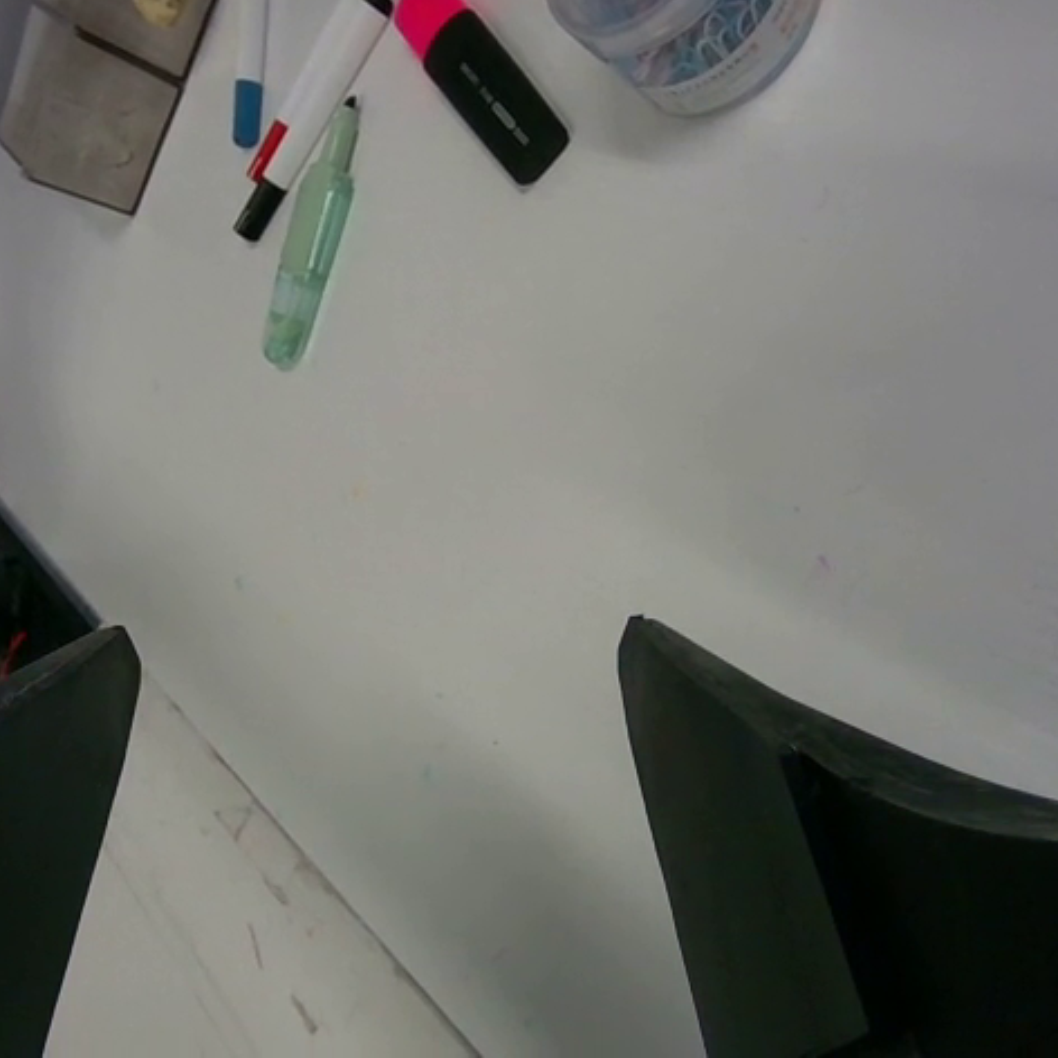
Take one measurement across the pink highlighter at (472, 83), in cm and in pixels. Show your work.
Real size ≈ 2.6 cm
Edge pixels: (451, 100), (509, 54)
Apparent size = √((509 - 451)² + (100 - 54)²) = 74 px
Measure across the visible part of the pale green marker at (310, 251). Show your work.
Real size ≈ 11.8 cm
Edge pixels: (281, 368), (348, 99)
Apparent size = √((348 - 281)² + (368 - 99)²) = 277 px
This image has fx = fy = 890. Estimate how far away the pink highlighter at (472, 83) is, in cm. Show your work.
Distance = focal length × real size / apparent size = 890 × 2.6 / 74 = 31.3 cm
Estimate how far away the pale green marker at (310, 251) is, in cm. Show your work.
Distance = focal length × real size / apparent size = 890 × 11.8 / 277 = 37.9 cm
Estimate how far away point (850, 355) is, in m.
0.231
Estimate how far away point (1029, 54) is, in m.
0.209
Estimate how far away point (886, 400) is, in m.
0.224
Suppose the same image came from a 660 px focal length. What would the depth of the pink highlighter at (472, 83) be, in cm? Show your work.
Distance = focal length × real size / apparent size = 660 × 2.6 / 74 = 23.2 cm
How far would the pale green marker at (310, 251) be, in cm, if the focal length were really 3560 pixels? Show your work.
Distance = focal length × real size / apparent size = 3560 × 11.8 / 277 = 151.7 cm
